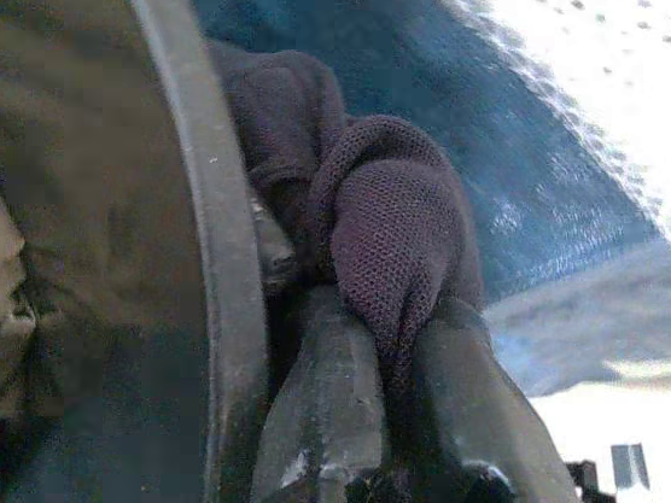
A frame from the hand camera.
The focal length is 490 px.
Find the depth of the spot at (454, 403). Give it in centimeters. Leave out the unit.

6.0

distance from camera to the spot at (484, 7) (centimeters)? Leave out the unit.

15.9

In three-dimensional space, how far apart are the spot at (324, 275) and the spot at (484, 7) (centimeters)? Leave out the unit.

12.3

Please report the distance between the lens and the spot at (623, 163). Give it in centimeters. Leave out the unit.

18.7

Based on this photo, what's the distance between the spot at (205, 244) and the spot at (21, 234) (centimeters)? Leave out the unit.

15.3

